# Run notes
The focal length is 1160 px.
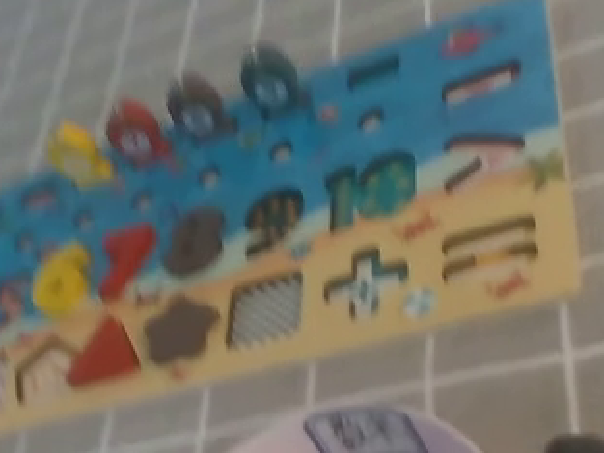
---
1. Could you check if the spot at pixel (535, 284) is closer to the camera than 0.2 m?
No.
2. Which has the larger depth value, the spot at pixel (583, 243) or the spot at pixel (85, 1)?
The spot at pixel (85, 1).
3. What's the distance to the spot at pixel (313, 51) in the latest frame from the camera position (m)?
0.59 m.
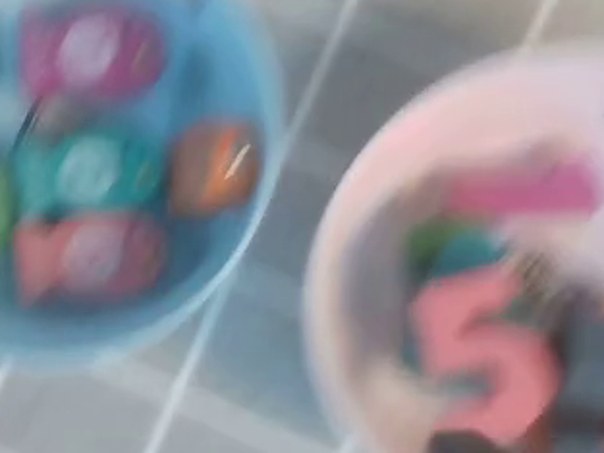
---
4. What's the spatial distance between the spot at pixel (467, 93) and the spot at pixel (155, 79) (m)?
0.09 m.
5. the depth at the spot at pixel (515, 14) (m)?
0.33 m.
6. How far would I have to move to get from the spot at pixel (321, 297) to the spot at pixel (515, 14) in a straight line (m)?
0.10 m.
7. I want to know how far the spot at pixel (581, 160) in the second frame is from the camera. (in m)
0.31 m.
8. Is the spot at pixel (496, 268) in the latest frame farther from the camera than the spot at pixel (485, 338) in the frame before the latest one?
No.
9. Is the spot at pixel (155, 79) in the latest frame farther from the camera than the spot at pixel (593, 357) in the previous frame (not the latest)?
No.
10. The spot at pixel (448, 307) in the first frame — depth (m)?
0.43 m.
